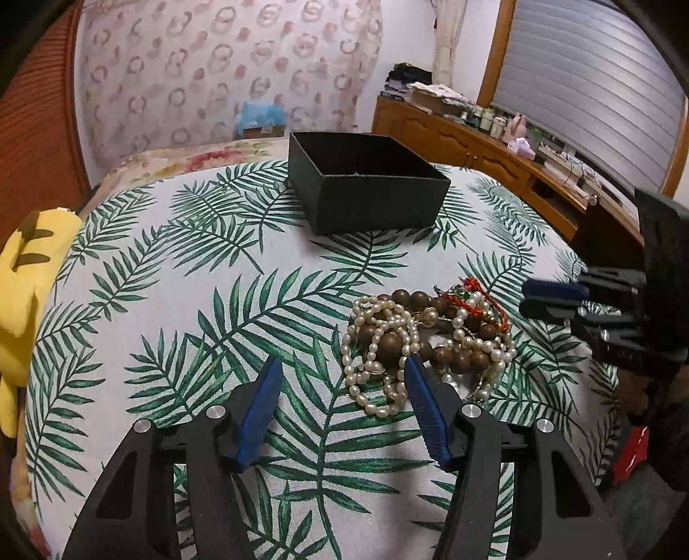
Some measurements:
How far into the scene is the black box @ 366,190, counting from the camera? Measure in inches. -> 7.8 inches
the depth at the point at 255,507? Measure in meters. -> 0.089 meters
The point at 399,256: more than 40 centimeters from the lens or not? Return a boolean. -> false
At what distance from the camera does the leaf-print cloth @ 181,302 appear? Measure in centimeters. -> 15.7 centimeters
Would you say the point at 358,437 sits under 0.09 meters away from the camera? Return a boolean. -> false
